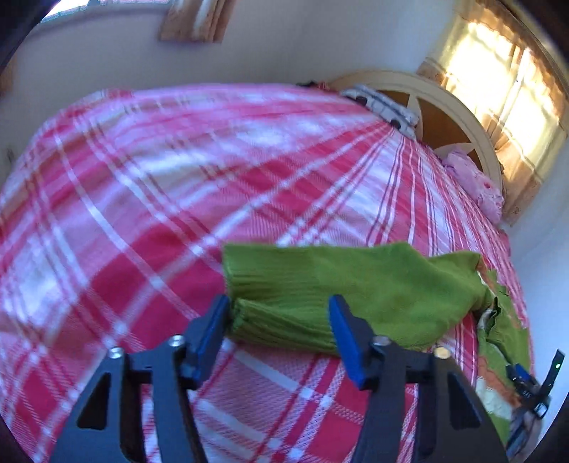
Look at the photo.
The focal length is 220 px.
Estimate the distance between the camera and the spot at pixel (150, 331).
A) 9.3 centimetres B) 14.1 centimetres

A

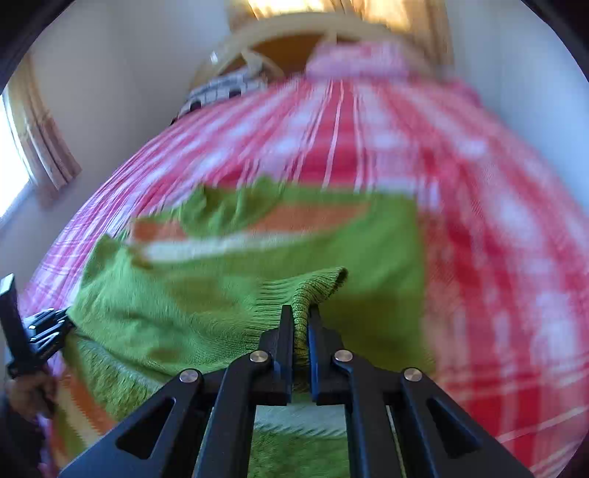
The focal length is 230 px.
Estimate the distance between the camera and the spot at pixel (208, 117).
A) 51.3 centimetres B) 23.4 centimetres C) 34.7 centimetres D) 75.9 centimetres

D

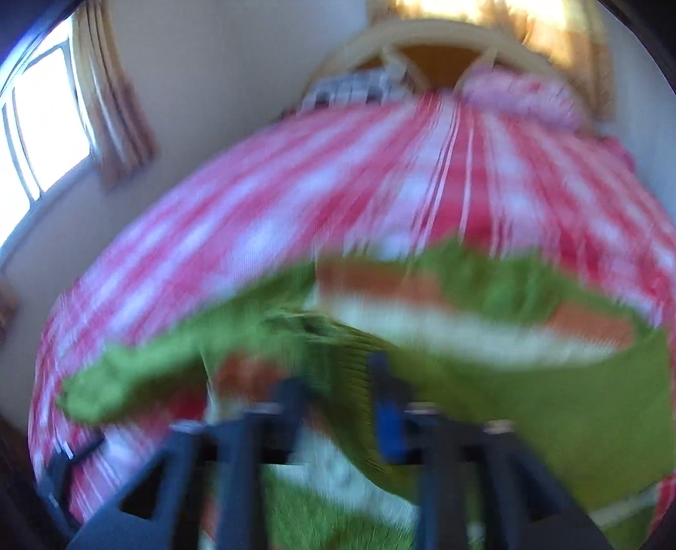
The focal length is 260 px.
Estimate the distance between the camera and the spot at pixel (204, 150).
A) 127.6 centimetres B) 66.4 centimetres

A

